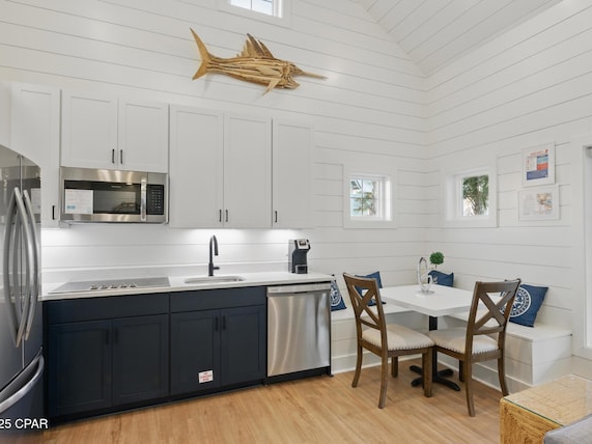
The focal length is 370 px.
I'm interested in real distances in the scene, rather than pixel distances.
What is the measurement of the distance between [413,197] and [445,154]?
2.18 feet

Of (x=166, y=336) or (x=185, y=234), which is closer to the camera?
(x=166, y=336)

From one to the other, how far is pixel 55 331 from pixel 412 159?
4.17 m

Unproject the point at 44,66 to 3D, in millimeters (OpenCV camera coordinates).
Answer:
(-2138, -1317, 3176)

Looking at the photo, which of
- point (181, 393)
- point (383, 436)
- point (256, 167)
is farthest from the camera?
point (256, 167)

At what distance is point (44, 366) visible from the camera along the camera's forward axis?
2.45 m

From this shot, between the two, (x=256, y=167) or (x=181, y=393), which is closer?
(x=181, y=393)

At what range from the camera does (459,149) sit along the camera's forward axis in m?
4.31

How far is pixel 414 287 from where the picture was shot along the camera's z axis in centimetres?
366

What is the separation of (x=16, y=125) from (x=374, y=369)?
12.1 ft

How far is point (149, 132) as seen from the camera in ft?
10.4

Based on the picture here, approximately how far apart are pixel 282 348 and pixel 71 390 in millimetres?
1606

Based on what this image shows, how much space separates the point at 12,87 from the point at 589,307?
4.84 metres

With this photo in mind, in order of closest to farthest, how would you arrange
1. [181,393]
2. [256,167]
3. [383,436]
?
1. [383,436]
2. [181,393]
3. [256,167]

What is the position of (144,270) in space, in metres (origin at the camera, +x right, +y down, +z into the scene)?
(-1.40, 0.45, 3.45)

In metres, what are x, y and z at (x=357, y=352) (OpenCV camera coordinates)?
(0.59, 1.24, 3.49)

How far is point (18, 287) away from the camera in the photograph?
190 centimetres

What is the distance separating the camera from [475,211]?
429 centimetres

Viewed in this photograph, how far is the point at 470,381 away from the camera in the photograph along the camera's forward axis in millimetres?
2725

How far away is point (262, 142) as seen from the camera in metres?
3.56

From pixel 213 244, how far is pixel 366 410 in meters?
2.01

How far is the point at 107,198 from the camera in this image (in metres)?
3.00
